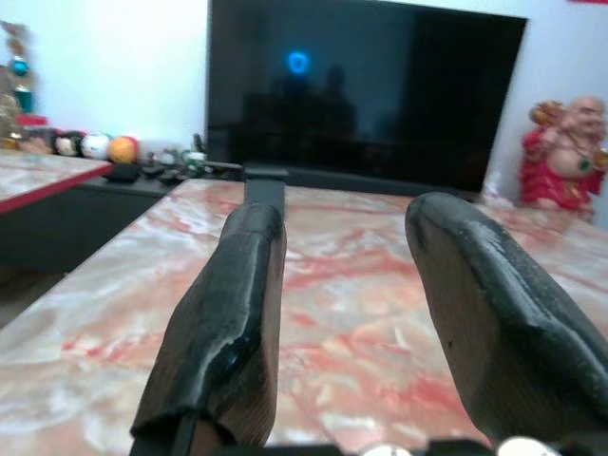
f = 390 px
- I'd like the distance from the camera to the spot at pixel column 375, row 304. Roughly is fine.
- I'd estimate 40 cm.
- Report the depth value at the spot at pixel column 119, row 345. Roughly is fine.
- I'd say 31 cm.
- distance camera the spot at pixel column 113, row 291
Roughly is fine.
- Roughly 38 cm from the viewpoint.
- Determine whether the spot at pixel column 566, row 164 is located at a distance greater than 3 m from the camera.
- no
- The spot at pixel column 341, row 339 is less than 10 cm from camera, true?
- no
